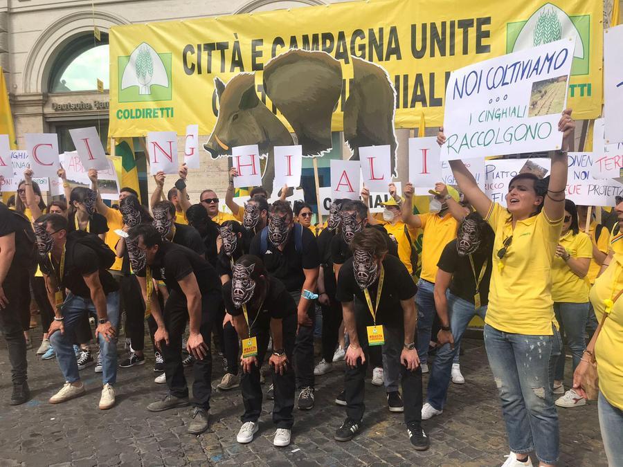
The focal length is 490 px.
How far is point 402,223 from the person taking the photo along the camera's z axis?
19.8 feet

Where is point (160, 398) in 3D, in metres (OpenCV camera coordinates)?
(-1.50, 1.64, 4.84)

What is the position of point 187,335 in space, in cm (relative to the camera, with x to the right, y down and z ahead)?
(-174, 144, 686)

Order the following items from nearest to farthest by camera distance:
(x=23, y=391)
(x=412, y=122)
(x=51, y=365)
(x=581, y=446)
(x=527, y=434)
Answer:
(x=527, y=434) → (x=581, y=446) → (x=23, y=391) → (x=51, y=365) → (x=412, y=122)

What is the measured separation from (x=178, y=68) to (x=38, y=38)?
725cm

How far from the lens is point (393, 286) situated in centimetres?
375

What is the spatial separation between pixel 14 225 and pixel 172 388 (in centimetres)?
236

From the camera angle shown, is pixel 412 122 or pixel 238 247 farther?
pixel 412 122

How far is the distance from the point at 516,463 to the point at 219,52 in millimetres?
6802

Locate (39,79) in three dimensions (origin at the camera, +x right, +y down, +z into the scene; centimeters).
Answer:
(-701, -397, 1252)

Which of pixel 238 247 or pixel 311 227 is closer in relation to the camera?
pixel 238 247

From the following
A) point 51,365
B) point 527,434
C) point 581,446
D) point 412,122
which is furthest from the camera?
point 412,122

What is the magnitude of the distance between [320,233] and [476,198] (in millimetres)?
2501

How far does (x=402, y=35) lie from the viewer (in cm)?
689

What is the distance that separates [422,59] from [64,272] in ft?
17.4

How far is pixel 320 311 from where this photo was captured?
6559 millimetres

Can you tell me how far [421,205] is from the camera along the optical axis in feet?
23.3

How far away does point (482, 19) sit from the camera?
650cm

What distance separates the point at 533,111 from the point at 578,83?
3.62 meters

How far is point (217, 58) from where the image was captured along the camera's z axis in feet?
25.1

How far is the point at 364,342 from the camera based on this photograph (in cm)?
434

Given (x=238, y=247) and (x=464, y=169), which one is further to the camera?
(x=238, y=247)

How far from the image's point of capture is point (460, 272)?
13.1ft
